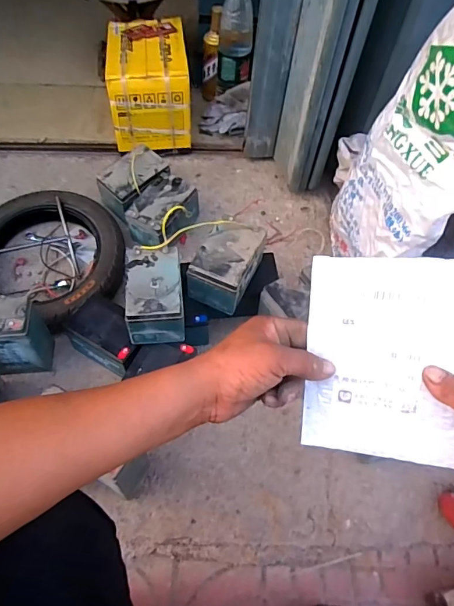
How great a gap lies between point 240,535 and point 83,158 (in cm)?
98.9

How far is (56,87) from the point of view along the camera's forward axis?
134.5 centimetres

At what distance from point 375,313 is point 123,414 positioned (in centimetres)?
23.2

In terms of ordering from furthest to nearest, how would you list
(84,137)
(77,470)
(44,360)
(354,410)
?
(84,137) → (44,360) → (354,410) → (77,470)

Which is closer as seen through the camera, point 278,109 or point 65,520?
point 65,520

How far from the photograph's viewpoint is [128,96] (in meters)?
1.028

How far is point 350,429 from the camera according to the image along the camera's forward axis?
0.401m

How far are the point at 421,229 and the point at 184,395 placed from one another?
494mm

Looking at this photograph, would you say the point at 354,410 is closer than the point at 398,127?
Yes

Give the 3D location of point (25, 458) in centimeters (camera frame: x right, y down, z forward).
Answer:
(-14.0, 10.8, 27.9)

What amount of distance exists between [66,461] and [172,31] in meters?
1.203

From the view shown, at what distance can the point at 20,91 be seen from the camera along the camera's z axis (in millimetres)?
1340

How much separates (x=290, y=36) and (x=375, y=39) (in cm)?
17.9

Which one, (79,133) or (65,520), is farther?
(79,133)

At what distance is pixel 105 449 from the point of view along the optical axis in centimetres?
31.6

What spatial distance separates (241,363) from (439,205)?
44.1 cm

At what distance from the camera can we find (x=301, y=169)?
3.431 ft

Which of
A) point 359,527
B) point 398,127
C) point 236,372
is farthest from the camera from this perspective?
point 359,527

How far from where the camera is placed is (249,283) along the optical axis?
0.870m

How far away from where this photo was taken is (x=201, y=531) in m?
0.705

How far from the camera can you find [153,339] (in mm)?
768

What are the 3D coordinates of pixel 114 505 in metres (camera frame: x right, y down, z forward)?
(-0.196, 0.352, 0.706)

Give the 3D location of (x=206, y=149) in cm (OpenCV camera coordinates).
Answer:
(-5.8, -41.4, 119.3)
